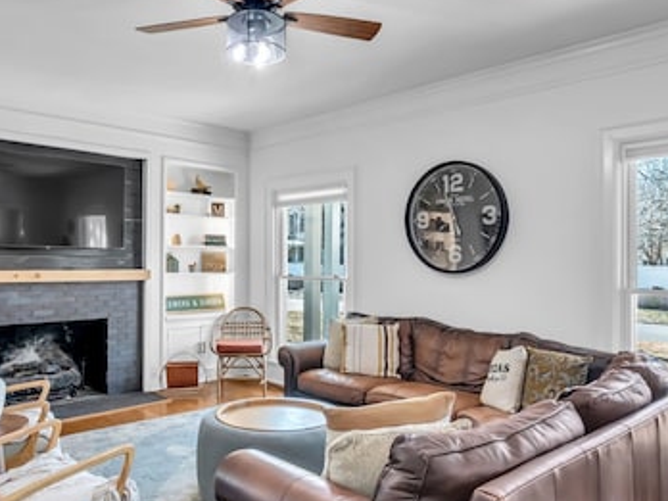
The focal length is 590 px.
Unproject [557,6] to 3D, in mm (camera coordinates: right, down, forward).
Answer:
(1210, -1333, 3379)

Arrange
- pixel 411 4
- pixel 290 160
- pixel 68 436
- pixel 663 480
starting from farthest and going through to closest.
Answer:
pixel 290 160 → pixel 68 436 → pixel 411 4 → pixel 663 480

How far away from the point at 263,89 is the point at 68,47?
1.59 m

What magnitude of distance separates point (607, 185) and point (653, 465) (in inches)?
86.5

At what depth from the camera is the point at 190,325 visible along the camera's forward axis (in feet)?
20.1

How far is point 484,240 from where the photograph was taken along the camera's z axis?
14.7 feet

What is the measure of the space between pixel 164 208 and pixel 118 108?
3.50 feet

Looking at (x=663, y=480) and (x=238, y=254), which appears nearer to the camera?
(x=663, y=480)

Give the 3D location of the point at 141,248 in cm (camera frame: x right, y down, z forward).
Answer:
(-194, -2, 580)

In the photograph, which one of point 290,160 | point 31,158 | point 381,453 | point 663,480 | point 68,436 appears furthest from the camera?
point 290,160

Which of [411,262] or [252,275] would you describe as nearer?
[411,262]

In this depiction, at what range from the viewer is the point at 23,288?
4.99m

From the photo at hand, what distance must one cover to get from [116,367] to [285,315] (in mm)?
1778

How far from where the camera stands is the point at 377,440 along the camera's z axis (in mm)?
1835

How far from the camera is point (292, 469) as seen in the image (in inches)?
75.9

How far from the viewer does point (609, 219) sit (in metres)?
3.91

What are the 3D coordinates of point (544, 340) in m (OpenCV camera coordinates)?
(1.38, 0.60, 4.05)

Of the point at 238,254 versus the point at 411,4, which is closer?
the point at 411,4

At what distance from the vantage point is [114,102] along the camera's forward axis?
511 centimetres

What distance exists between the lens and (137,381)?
225 inches

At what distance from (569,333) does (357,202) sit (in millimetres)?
2126

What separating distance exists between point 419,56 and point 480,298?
180 centimetres

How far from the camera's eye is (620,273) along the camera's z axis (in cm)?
389
